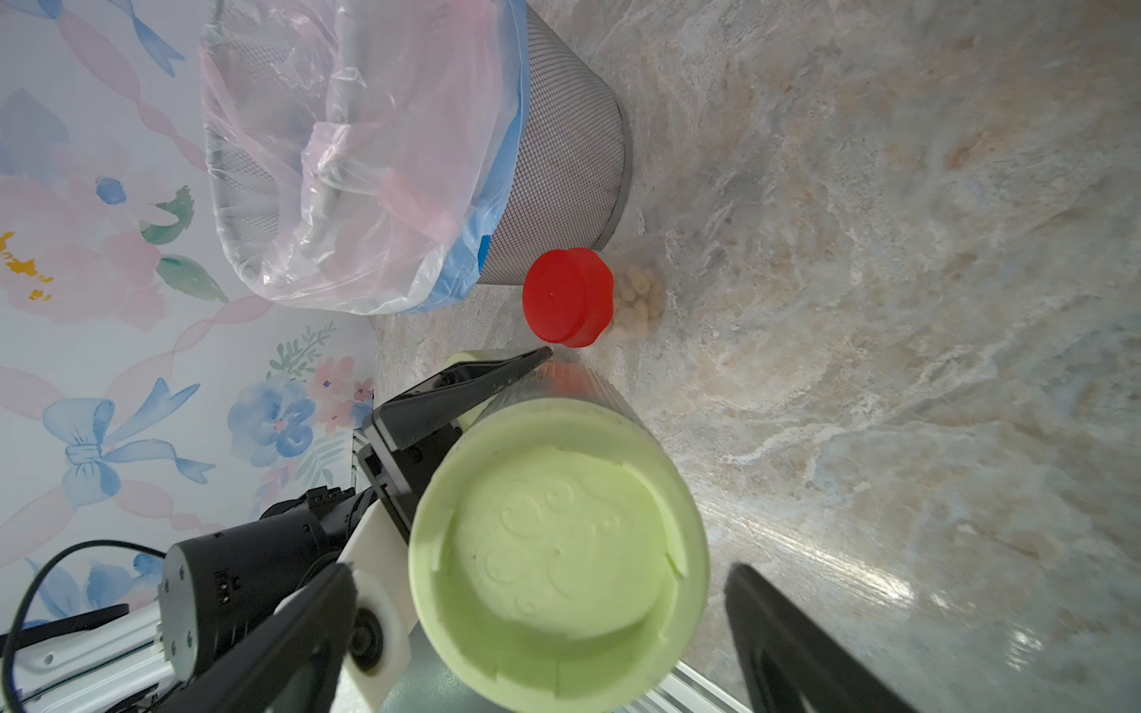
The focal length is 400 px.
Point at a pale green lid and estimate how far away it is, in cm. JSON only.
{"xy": [560, 553], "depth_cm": 10.4}
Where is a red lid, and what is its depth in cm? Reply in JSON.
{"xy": [568, 286], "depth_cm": 29.1}
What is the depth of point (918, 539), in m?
0.27
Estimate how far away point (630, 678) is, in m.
0.10
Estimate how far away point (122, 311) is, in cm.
53.7
